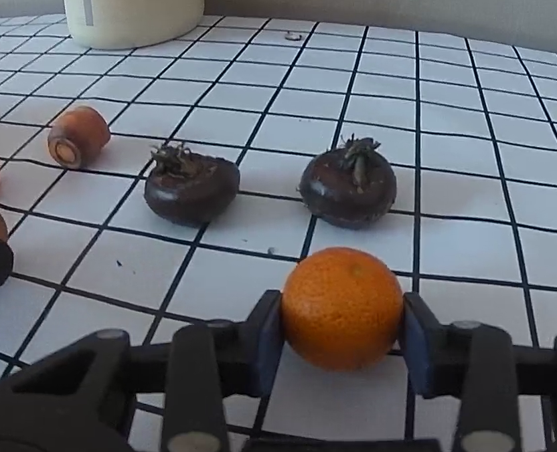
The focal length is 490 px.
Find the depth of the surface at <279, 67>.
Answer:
360 mm
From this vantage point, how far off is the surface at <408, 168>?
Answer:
258 mm
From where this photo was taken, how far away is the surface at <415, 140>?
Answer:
280 mm
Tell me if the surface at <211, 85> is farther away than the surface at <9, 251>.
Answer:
Yep
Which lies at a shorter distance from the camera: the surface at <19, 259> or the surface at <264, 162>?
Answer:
The surface at <19, 259>
